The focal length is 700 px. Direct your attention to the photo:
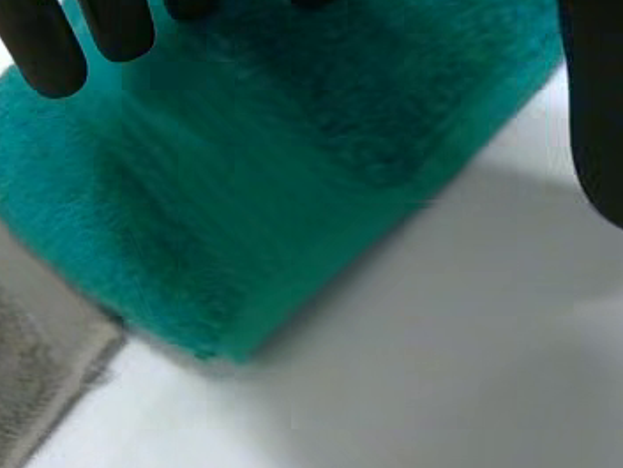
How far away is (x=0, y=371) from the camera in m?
0.19

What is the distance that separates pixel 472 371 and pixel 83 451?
9.2cm

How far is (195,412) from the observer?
15.5 centimetres

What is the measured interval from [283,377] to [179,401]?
1.06 inches

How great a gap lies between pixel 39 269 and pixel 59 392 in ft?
0.15

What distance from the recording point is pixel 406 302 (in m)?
0.14

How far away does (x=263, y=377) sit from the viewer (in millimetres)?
150

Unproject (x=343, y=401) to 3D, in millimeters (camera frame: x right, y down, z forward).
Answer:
(6, 33, 139)

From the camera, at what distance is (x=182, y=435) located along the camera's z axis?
0.500 feet

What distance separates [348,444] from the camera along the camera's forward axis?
0.13 metres

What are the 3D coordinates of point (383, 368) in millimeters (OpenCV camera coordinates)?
(14, 26, 139)

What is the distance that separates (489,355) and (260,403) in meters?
0.05

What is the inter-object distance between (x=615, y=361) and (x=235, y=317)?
0.08 meters

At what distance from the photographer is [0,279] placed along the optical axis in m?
0.21

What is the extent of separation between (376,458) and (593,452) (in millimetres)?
37

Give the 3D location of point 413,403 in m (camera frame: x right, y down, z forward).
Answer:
(0.019, 0.031, 0.132)

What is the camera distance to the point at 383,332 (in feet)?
0.47

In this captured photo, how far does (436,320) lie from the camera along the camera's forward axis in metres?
0.14
